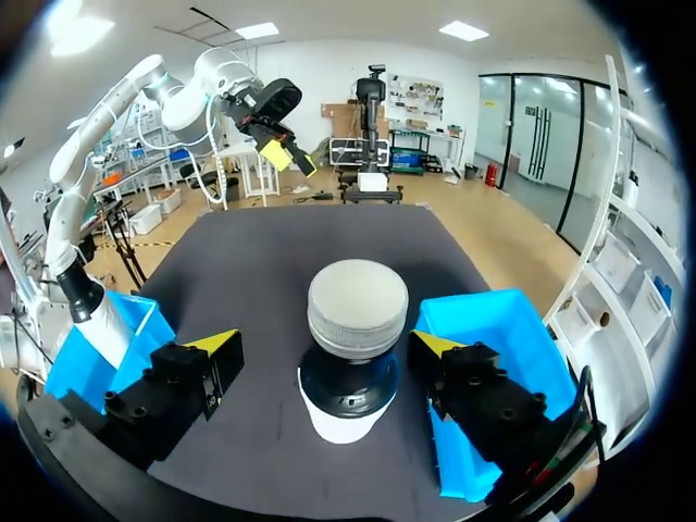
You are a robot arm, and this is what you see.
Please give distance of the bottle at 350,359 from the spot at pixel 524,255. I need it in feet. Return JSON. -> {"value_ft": 8.2}
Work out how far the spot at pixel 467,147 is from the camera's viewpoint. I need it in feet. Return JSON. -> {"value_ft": 12.6}
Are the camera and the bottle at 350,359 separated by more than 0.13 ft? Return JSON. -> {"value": true}
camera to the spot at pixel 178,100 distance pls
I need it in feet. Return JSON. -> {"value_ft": 1.0}
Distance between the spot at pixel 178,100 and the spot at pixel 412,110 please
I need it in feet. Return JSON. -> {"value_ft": 14.4}
